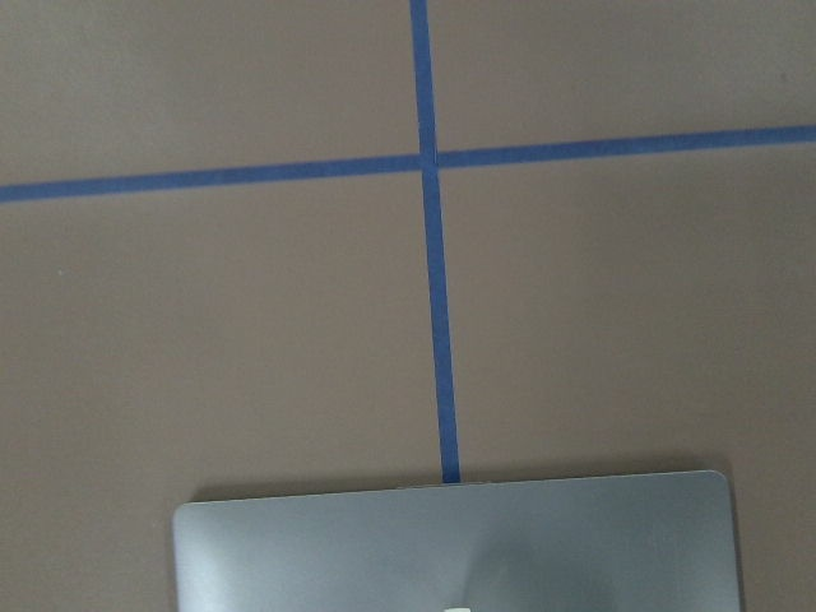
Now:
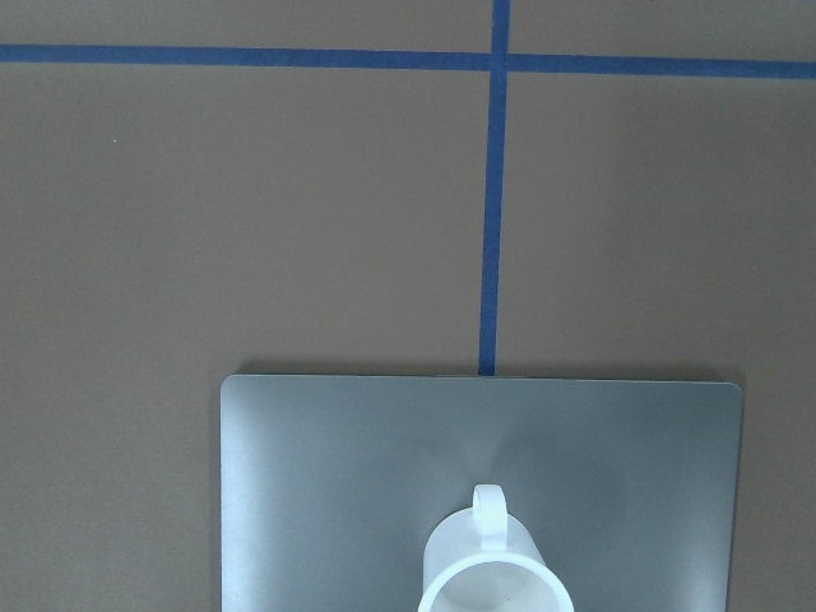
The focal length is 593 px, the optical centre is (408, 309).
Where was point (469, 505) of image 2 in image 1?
out of view
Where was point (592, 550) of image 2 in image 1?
out of view
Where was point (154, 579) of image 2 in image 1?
out of view
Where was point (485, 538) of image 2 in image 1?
out of view
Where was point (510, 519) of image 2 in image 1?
out of view
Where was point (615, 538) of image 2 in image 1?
out of view
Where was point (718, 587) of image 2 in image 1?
out of view
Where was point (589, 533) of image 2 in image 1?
out of view
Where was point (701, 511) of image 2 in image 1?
out of view
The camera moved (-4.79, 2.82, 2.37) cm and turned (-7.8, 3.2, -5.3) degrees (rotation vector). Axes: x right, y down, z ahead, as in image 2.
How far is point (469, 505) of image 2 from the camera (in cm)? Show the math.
Match in image 1: out of view, so can't triangulate
Depth by eye ≈ 34.9 cm
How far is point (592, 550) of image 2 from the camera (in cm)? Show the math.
Match in image 1: out of view, so can't triangulate
Depth by eye ≈ 34.9 cm
